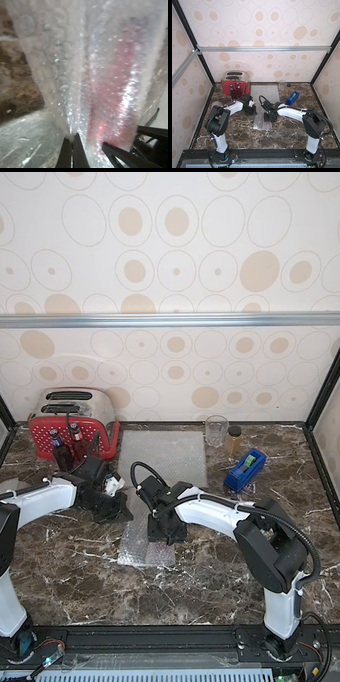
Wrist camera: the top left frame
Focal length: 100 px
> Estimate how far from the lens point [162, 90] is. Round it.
roughly 54 cm
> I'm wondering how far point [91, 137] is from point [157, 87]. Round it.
roughly 41 cm
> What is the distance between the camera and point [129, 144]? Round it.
roughly 16 cm
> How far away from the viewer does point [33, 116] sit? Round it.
roughly 10 cm
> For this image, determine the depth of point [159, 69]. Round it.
roughly 38 cm
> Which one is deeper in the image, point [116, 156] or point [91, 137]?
point [91, 137]
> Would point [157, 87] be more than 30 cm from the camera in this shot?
yes
